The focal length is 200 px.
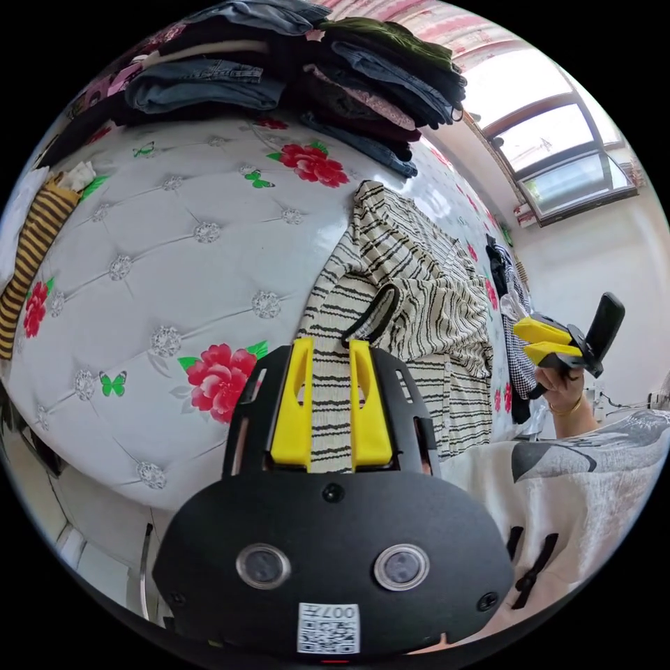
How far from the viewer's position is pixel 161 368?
0.141 metres

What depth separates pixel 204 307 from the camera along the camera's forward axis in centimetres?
17.0

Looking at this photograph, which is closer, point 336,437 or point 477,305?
point 336,437

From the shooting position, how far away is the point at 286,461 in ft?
0.198

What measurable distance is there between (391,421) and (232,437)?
0.206 feet

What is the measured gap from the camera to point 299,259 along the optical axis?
0.229 m

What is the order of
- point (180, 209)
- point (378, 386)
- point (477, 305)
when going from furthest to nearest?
point (477, 305)
point (180, 209)
point (378, 386)

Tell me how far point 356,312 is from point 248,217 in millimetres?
186

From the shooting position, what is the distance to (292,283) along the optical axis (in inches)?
8.67

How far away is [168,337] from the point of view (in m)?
0.149

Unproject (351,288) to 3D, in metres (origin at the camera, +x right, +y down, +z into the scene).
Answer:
(0.019, -0.069, 0.253)

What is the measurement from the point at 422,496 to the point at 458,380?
14.89 inches

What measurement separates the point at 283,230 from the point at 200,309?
0.141m

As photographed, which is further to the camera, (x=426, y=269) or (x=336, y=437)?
(x=426, y=269)

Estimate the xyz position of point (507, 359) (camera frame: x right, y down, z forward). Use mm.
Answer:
(672, 75, 595)

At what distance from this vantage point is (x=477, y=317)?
39.5cm

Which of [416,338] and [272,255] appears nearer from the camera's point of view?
[272,255]

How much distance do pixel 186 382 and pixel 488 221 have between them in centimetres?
168.9

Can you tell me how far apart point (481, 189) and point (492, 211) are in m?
0.268

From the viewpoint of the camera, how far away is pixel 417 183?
1.537ft

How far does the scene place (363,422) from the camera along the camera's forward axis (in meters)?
0.073

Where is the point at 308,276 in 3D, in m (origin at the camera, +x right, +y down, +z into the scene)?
(-0.035, -0.079, 0.231)

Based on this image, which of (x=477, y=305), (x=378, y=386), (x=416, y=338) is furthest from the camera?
(x=477, y=305)
